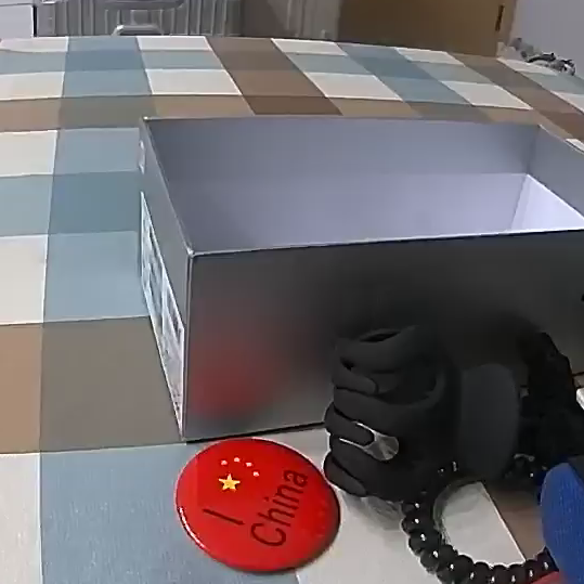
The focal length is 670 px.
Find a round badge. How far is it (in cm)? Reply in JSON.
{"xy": [252, 501], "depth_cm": 16.9}
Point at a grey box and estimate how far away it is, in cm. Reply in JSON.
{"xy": [354, 261], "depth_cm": 17.0}
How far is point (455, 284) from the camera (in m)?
0.19
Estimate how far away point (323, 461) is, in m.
0.19
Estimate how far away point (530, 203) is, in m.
0.29
